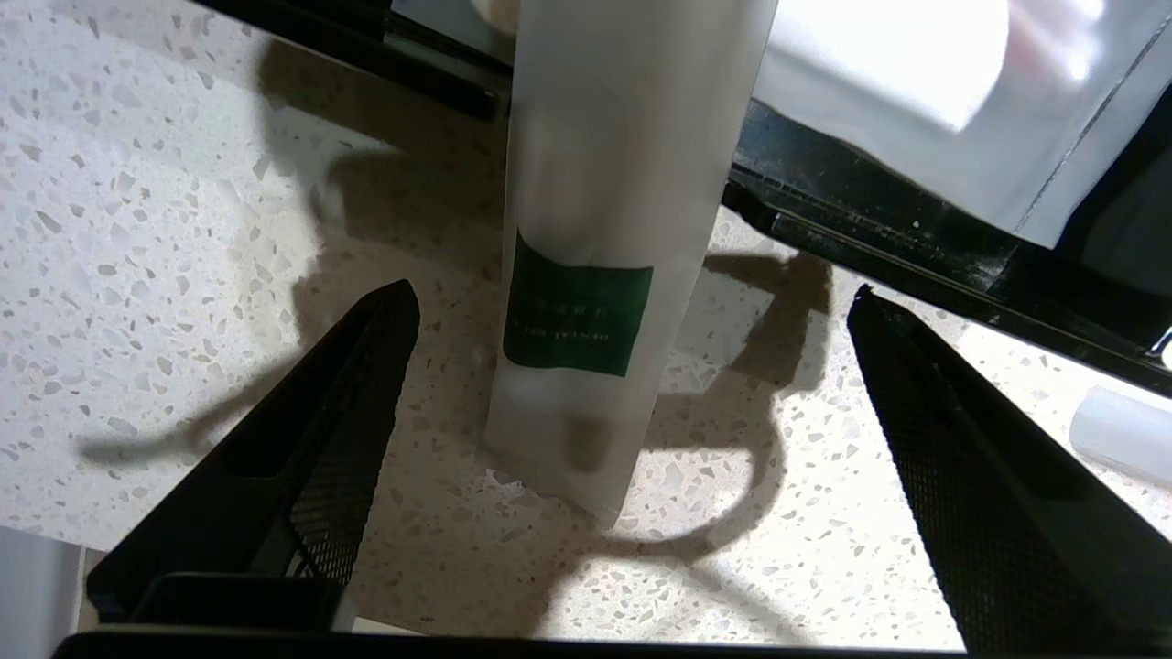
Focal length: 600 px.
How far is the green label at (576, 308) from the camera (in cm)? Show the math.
Physical size ≈ 2.5 cm
Endpoints: (509, 294), (642, 322)
Size in the image = √((642 - 509)² + (322 - 294)²) = 136 px
Distance = focal length · physical size / size in the image = 600 · 2.5 / 136 = 11.0 cm
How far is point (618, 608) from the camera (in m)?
0.184
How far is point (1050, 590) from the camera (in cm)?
6.6
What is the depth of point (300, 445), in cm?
7.7
